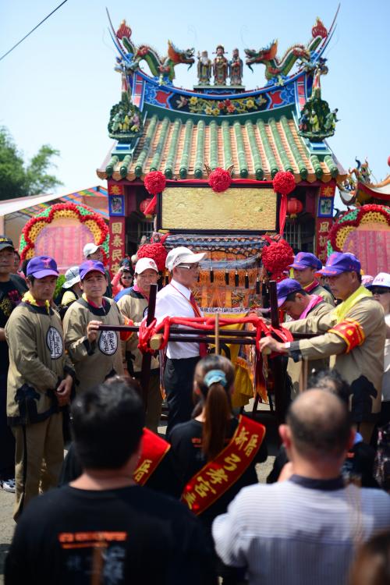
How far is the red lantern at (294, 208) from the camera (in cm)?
871.9
